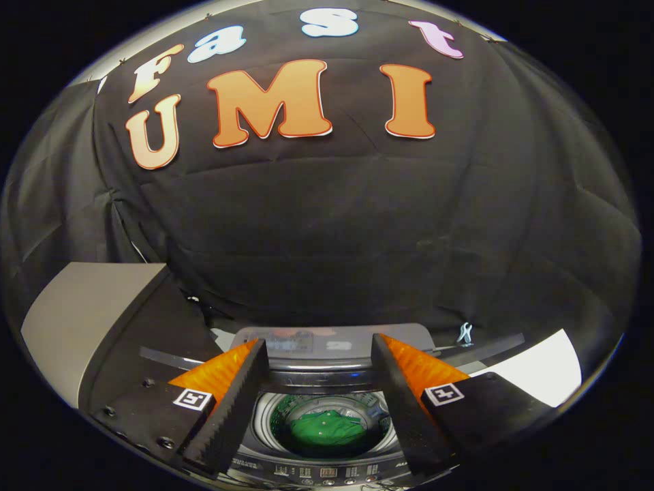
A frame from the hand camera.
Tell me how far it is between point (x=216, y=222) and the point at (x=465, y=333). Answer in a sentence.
Measured in 3D, the distance from point (x=216, y=222) to the point at (x=465, y=333) is 1424 mm.
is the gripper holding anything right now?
No, the jaws are open with nothing between them.
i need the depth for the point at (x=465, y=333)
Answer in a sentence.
The distance between the camera and the point at (x=465, y=333) comes out to 1008 mm.
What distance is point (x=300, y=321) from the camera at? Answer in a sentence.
In this image, the depth of point (x=300, y=321) is roughly 1114 mm.
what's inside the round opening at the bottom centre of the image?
green fabric
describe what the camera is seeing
A fisheye view from a two-jawed gripper shows a washing-machine-like appliance with green fabric in its round opening, in front of a black cloth backdrop with colourful letters reading "Fast UMI".
